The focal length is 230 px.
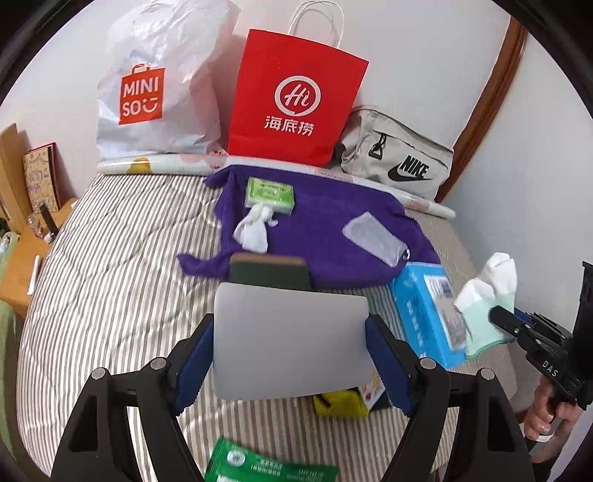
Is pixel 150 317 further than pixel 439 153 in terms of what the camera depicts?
No

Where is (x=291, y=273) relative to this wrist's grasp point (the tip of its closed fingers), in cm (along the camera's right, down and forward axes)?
(-0.1, -2.0, 8.7)

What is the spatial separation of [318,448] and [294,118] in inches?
19.84

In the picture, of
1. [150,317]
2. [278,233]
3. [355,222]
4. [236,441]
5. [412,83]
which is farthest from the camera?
[412,83]

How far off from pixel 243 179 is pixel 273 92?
0.177 metres

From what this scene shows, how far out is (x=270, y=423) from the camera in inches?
6.99

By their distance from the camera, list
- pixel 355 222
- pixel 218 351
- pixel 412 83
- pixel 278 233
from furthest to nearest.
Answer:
pixel 412 83 → pixel 355 222 → pixel 278 233 → pixel 218 351

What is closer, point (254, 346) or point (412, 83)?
point (254, 346)

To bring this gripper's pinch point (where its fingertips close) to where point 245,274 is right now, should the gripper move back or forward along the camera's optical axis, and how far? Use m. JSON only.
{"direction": "forward", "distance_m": 0.072}

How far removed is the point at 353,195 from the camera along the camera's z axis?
0.421 m

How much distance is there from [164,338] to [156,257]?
0.107m

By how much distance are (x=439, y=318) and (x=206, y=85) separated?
1.639 feet

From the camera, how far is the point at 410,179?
475 mm

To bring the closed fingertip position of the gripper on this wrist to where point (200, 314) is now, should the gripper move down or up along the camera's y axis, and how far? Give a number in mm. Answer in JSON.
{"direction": "down", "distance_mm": 27}

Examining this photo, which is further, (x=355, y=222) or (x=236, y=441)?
(x=355, y=222)

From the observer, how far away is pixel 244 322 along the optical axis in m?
0.097

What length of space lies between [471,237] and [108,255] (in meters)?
0.920

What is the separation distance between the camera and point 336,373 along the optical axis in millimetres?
103

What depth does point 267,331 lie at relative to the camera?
98 millimetres

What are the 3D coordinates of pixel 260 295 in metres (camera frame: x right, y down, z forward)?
(-0.015, 0.017, 0.102)

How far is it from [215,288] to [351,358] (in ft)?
0.617

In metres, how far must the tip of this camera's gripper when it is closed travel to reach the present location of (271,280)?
0.079

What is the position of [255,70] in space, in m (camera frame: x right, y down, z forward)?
(-0.064, -0.321, 0.289)

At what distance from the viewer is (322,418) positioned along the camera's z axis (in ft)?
0.627

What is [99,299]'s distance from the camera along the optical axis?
0.631 ft

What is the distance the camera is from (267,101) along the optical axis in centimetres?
34.3

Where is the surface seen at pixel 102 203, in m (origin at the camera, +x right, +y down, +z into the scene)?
(-0.315, -0.090, 0.270)
